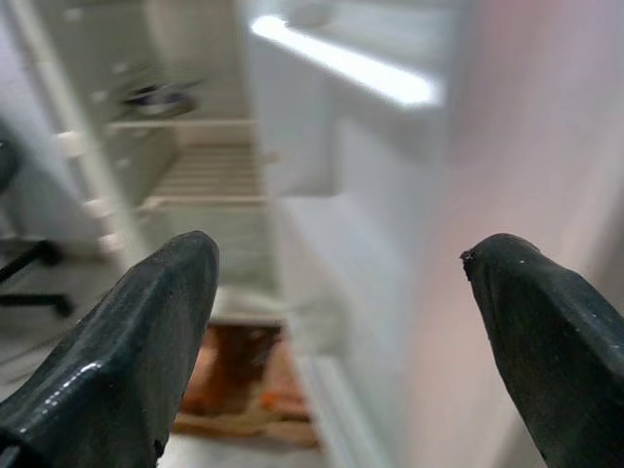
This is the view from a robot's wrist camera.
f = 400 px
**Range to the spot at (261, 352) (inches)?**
39.0 inches

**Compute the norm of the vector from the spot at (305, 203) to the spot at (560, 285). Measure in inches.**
16.4 inches

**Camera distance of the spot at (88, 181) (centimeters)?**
66.2 centimeters

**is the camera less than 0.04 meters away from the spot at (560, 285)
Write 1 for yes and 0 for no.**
0

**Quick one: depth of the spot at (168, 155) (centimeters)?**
88.2 centimeters

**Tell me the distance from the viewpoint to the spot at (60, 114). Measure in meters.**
0.600 meters

